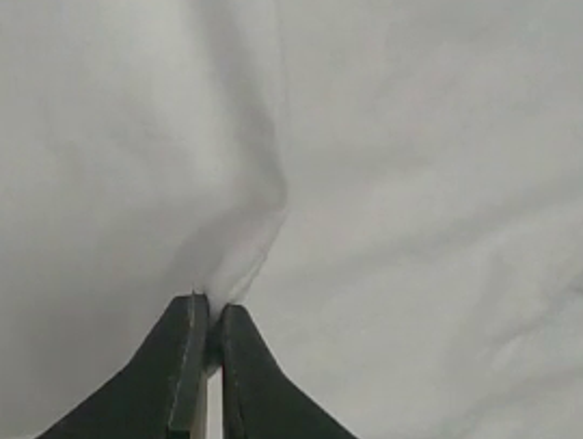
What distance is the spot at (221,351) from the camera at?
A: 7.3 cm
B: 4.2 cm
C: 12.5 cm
C
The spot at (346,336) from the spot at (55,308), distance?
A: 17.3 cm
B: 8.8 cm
B
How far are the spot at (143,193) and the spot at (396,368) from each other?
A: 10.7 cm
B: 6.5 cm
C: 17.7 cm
A
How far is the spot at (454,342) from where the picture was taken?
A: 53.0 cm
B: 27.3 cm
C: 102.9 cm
B
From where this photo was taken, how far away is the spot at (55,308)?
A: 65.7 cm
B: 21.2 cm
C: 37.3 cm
B
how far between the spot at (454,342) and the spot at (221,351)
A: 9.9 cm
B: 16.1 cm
B
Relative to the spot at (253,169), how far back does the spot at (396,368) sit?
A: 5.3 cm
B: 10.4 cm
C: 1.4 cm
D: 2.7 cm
A
